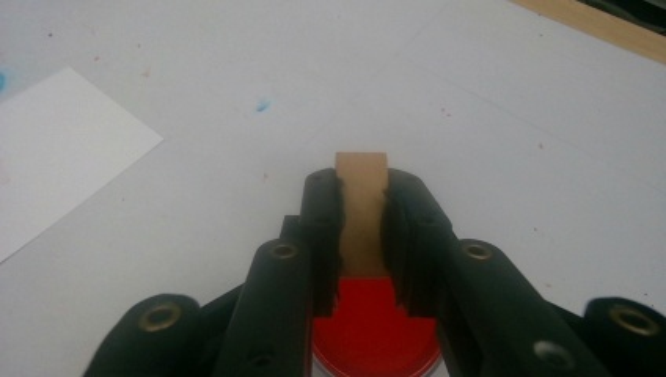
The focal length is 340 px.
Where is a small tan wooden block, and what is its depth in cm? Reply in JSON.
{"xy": [362, 168], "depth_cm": 10.9}
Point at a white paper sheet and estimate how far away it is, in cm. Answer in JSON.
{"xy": [73, 137], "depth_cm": 22.4}
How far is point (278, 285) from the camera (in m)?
0.063
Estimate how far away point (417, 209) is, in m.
0.085
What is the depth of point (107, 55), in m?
0.264
